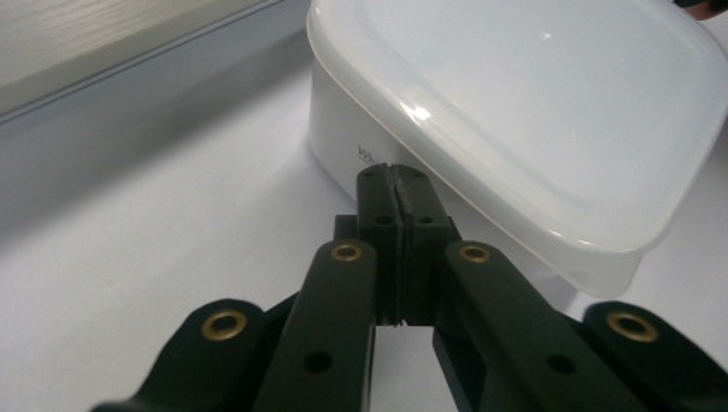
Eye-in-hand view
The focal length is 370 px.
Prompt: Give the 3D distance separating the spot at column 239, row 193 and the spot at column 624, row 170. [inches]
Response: 4.8 in

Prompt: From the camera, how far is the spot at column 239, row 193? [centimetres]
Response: 13.9 cm

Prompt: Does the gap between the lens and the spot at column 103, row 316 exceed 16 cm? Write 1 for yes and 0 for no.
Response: 0

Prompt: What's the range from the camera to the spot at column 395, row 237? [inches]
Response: 3.2 in

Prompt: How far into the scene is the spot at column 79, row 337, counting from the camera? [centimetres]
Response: 10.8 cm

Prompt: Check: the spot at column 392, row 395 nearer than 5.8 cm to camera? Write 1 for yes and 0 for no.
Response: 0

